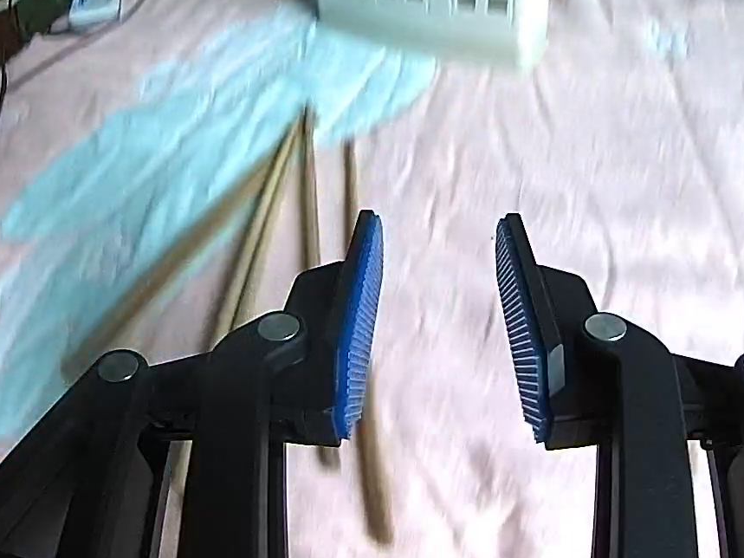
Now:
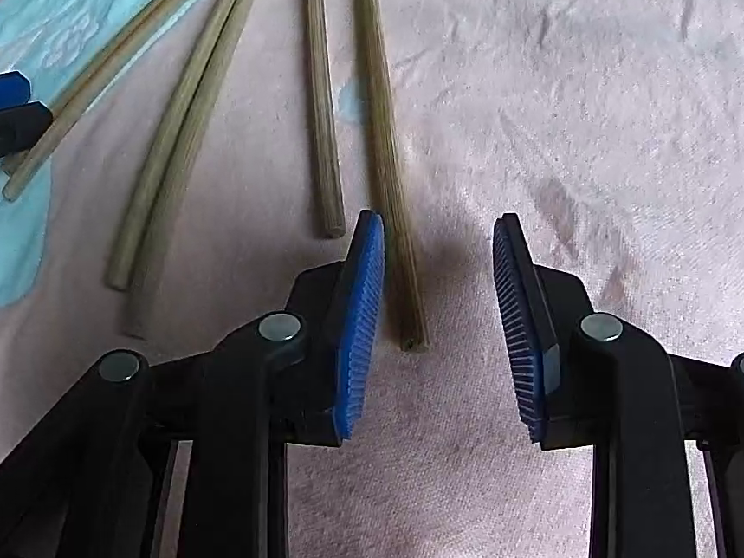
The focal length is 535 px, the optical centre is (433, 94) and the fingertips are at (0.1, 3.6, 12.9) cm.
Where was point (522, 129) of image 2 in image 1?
[465, 404]
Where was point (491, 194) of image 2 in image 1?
[440, 452]
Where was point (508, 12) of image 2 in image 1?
[464, 305]
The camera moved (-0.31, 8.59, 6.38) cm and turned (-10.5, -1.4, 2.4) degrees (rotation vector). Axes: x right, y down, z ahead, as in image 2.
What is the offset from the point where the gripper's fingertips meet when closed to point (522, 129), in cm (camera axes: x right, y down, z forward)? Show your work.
In image 1: (465, 404)
Lens distortion: too large to triangulate
Depth ≈ 16.3 cm
Right of the camera = (x - centre x) × depth / focal length = (522 - 433) × 16.3 / 535 = 2.7 cm
Down from the camera = (y - centre y) × depth / focal length = (129 - 94) × 16.3 / 535 = 1.1 cm
Offset = (right, down, depth) - fingertips = (2.7, 1.1, 16.3) - (0.1, 3.6, 12.9) = (2.6, -2.5, 3.4) cm
Would the fingertips close on that exact spot? no
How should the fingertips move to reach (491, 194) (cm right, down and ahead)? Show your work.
In image 1: (440, 452)
Lens distortion: too large to triangulate
Depth ≈ 15.0 cm
Right of the camera = (x - centre x) × depth / focal length = (491 - 433) × 15.0 / 535 = 1.6 cm
Down from the camera = (y - centre y) × depth / focal length = (194 - 94) × 15.0 / 535 = 2.8 cm
Offset = (right, down, depth) - fingertips = (1.6, 2.8, 15.0) - (0.1, 3.6, 12.9) = (1.5, -0.8, 2.1) cm
Would the fingertips close on that exact spot? no
